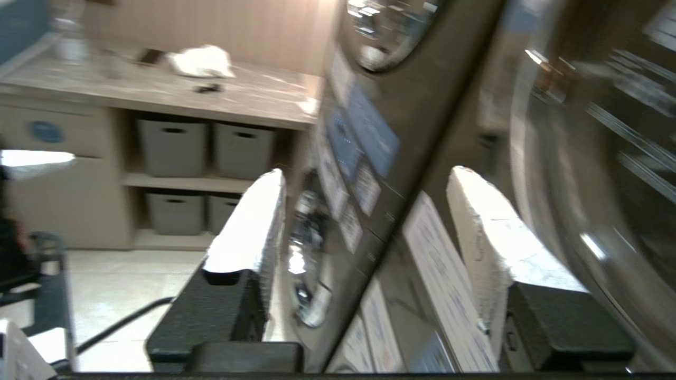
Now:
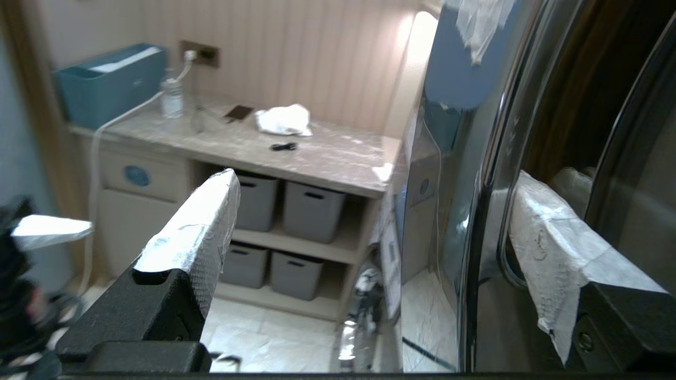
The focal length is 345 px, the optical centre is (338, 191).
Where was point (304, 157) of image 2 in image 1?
[231, 97]
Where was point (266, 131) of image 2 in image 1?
[186, 74]
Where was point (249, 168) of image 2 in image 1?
[178, 111]
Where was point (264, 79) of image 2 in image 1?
[172, 19]
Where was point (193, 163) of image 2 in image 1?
[113, 112]
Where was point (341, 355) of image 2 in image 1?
[291, 269]
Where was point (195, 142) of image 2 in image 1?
[112, 89]
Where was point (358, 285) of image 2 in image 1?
[298, 208]
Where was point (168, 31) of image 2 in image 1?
out of view
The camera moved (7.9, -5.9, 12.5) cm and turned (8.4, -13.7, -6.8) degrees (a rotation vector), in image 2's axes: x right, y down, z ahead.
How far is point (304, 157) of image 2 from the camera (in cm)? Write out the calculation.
Same point in image 1: (231, 97)
Lens distortion: small
With the camera's turn undone = (231, 97) rotated by (-8.4, 13.7, 6.8) degrees = (326, 146)
Disparity in x = 326 - 304 = 22 px
Pixels from centre = 326 - 338 = -12 px
Depth = (focal length * move right - pixels from centre * move ahead) / disparity = (345 * 7.9 - (-12) * 12.5) / 22 = (2725.5 - (-150)) / 22 = 2875.5 / 22 = 130.7 cm
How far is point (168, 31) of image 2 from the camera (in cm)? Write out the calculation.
Same point in image 1: out of view, so can't triangulate
Depth by eye ~ 143.9 cm
